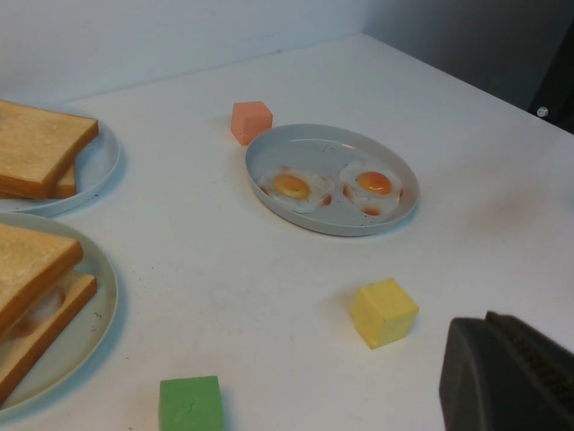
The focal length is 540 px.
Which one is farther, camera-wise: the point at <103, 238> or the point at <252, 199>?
The point at <252, 199> is the more distant one.
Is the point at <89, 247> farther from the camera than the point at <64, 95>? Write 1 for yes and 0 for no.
0
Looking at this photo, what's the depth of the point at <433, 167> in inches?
25.2 inches or so.
